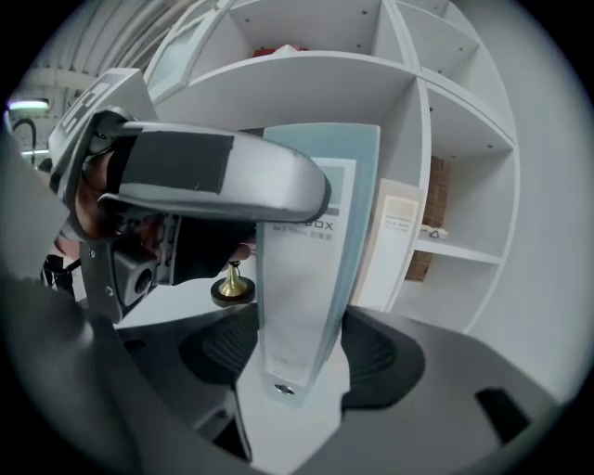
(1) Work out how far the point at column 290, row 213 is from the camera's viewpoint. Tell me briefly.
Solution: Estimated at 2.5 in.
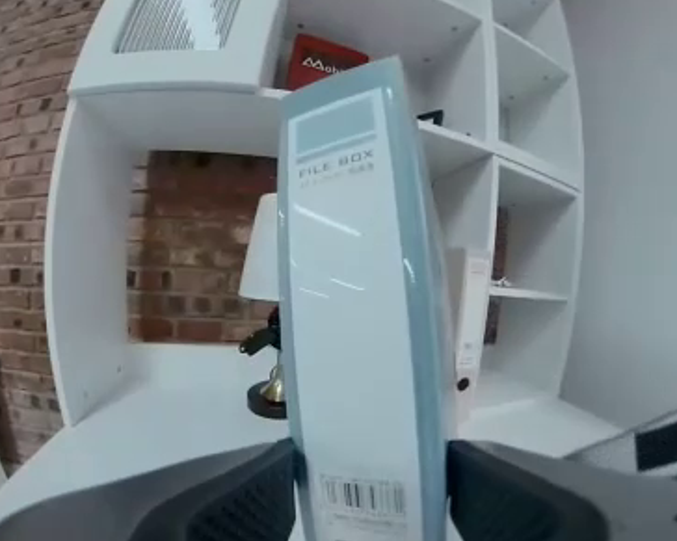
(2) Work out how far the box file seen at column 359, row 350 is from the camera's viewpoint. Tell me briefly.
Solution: Estimated at 3.3 in.
